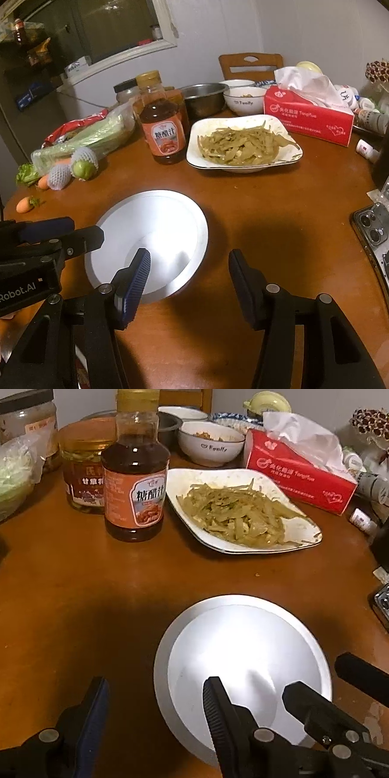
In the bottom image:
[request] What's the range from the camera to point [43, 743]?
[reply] ~6.1 cm
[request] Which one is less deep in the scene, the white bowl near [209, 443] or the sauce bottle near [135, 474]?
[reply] The sauce bottle
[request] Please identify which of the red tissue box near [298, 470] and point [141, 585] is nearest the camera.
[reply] Point [141, 585]
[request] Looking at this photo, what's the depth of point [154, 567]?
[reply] ~25.4 cm
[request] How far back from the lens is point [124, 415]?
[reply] ~18.5 cm
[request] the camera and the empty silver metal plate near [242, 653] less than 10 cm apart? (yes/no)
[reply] No
